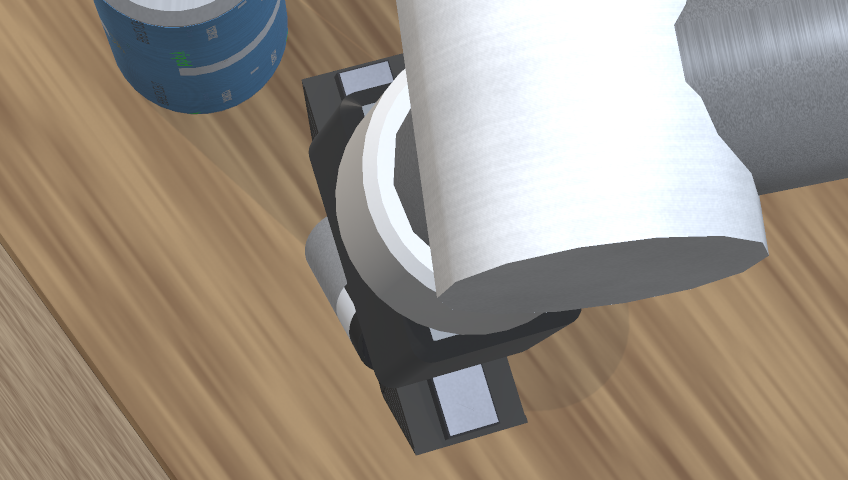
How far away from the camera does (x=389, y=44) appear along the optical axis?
3.385 ft

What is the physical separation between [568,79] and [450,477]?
451 mm

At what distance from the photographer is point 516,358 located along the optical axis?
3.305ft

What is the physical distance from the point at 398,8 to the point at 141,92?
428 millimetres

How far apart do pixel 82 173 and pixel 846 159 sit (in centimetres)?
48.9

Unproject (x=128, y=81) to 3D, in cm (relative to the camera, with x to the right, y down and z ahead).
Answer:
(-10.9, -5.8, 102.1)

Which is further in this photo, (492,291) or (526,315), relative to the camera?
(526,315)

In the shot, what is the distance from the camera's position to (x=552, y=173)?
1.839ft

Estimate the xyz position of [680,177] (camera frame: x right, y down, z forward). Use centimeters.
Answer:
(5.2, -1.3, 56.3)

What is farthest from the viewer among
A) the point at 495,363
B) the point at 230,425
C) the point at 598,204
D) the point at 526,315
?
the point at 230,425

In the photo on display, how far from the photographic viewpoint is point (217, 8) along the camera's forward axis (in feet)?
2.98

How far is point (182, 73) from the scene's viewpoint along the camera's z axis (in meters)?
0.97

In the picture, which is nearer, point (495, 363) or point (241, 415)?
point (495, 363)

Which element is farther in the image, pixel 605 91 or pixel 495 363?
pixel 495 363

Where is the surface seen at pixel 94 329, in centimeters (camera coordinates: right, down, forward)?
(-12.0, 3.2, 100.8)

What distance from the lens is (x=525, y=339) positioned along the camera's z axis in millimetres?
720

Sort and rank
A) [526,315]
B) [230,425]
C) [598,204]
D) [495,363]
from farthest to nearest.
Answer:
1. [230,425]
2. [495,363]
3. [526,315]
4. [598,204]

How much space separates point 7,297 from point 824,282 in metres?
1.05

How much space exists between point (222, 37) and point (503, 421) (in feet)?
0.73

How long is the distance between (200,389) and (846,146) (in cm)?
46.5

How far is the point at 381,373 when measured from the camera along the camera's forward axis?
74.6 centimetres

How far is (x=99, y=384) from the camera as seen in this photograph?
1.95m

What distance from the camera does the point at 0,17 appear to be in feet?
3.39
